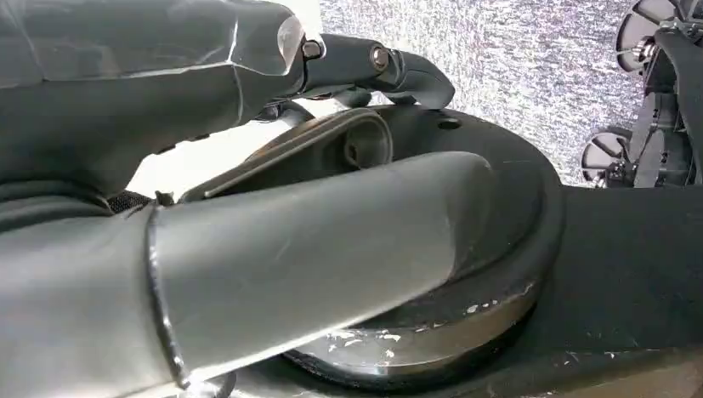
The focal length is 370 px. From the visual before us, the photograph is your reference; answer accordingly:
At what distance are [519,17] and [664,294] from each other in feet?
2.381

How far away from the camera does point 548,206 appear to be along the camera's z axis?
0.107 m

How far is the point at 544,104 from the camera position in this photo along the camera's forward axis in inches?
28.53

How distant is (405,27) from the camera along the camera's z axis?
95.4 centimetres

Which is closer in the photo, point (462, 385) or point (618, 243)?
point (462, 385)

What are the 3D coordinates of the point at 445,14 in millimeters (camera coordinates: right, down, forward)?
(218, -429, 840)

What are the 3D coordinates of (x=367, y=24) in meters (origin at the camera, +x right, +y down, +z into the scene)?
(0.048, -0.519, 1.077)

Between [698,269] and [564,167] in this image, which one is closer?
[698,269]

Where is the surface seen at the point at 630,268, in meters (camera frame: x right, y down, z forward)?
(0.107, 0.027, 0.135)

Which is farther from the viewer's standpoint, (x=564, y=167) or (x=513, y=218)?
(x=564, y=167)

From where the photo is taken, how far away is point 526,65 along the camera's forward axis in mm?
724

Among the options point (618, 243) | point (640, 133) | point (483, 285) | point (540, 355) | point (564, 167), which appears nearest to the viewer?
point (483, 285)

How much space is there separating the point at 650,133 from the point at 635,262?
0.208 m

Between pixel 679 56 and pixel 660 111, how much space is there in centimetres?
12.6

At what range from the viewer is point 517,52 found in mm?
730

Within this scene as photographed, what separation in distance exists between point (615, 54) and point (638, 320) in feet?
2.025

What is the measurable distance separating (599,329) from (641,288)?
1.10 inches

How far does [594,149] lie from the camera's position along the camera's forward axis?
665 millimetres

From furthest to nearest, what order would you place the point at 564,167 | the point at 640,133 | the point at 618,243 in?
1. the point at 564,167
2. the point at 640,133
3. the point at 618,243

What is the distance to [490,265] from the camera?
9.2 cm

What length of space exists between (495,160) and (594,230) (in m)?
0.070

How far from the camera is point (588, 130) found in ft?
2.213

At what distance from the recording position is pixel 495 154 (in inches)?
4.89
